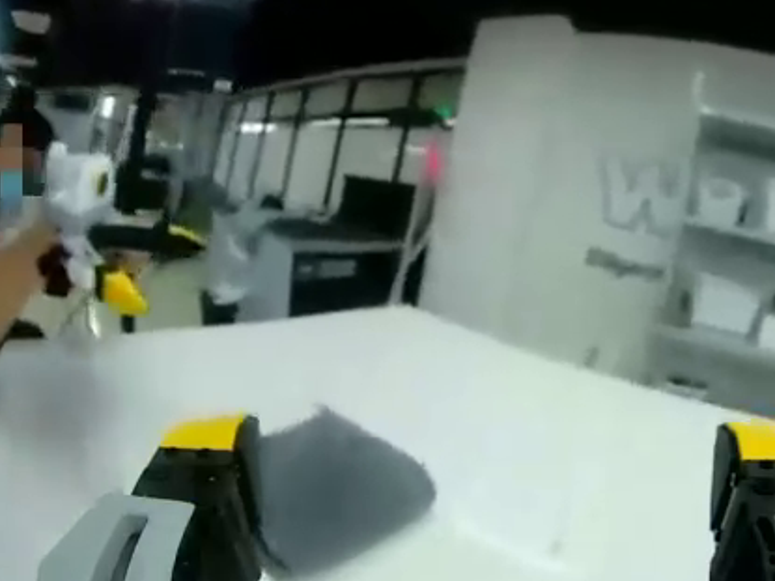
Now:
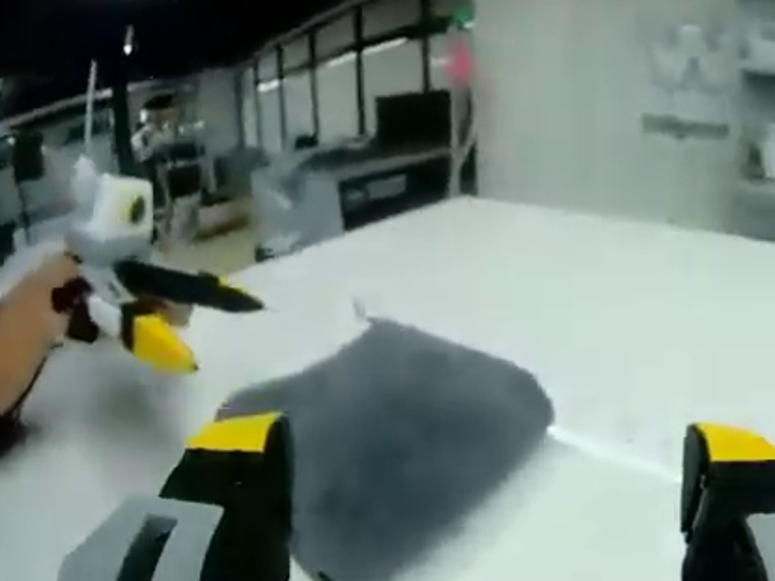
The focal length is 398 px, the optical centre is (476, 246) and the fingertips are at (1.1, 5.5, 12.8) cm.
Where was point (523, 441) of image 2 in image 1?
[408, 513]
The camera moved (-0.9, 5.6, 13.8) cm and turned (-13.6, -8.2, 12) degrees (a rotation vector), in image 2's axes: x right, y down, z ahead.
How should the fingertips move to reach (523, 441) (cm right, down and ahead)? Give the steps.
Match in image 1: (408, 513)
Lens distortion: too large to triangulate
Estimated depth ≈ 25.0 cm
Right of the camera ≈ 3.3 cm
Down from the camera ≈ 13.5 cm
From the fingertips = (right, down, depth) - fingertips = (3.3, 13.5, 25.0) - (1.1, 5.5, 12.8) = (2.2, 8.0, 12.2) cm
Is that point where the fingertips would close? no
